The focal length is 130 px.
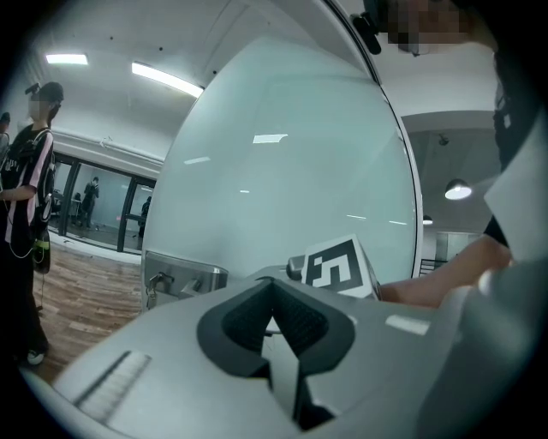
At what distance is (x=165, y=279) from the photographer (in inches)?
7.09

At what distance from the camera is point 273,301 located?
9.5 cm

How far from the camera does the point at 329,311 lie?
0.170ft

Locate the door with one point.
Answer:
[283, 171]

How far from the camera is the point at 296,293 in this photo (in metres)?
0.075
